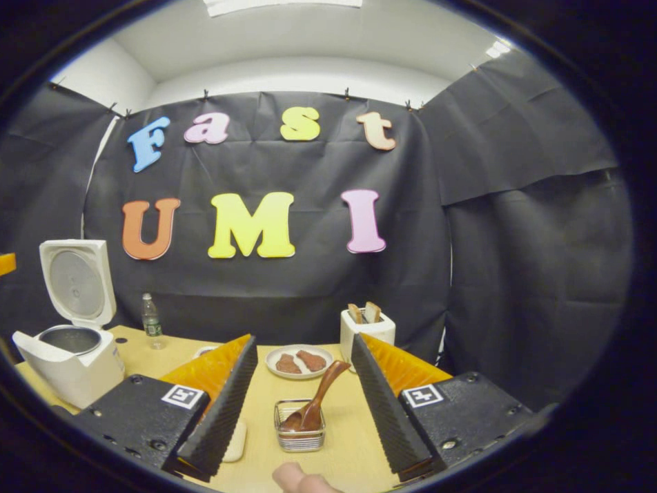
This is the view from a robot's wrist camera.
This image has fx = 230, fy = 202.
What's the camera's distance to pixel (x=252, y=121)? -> ~89.2cm.
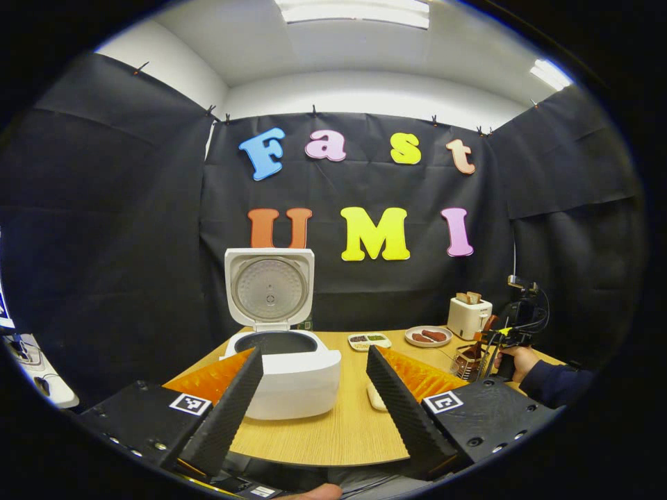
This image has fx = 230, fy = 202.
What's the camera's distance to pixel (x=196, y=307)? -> ~88.0cm.
